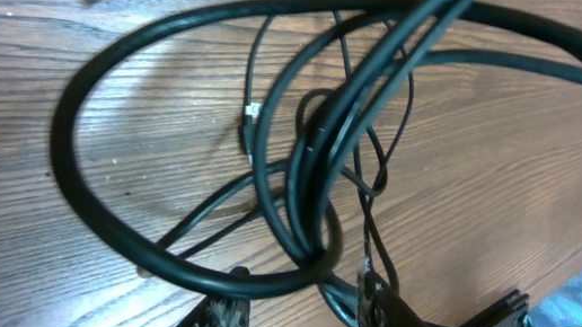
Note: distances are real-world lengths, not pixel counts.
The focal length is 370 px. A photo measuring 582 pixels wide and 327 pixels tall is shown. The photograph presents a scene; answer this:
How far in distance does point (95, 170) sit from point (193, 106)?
6.9 cm

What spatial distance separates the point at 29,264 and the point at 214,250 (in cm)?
10.7

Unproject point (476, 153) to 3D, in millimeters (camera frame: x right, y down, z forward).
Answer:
(216, -11, 414)

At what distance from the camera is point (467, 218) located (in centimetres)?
42.8

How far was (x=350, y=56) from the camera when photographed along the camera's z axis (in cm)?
29.5

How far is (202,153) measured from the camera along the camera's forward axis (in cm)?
24.8

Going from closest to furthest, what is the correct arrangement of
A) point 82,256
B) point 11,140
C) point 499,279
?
point 11,140
point 82,256
point 499,279

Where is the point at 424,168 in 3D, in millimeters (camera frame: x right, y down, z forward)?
(138, 5, 370)

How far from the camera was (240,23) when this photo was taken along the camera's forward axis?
0.24 m

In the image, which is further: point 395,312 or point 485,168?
point 485,168

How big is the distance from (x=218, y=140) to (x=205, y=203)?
44 mm

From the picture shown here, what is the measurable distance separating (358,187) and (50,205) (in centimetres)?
22.3

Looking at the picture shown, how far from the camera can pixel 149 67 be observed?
8.72 inches

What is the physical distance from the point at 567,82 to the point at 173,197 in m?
0.56

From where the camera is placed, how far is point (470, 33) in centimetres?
37.0

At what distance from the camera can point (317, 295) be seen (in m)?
0.33

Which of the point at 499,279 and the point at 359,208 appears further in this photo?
the point at 499,279

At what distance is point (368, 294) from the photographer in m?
0.08

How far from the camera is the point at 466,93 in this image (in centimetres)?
38.3

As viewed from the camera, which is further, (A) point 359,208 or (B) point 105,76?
(A) point 359,208

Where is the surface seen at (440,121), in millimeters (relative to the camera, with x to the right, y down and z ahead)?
(154, -44, 369)

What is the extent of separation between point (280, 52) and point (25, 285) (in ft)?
0.69

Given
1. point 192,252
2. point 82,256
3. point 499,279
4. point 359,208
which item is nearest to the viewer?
point 82,256
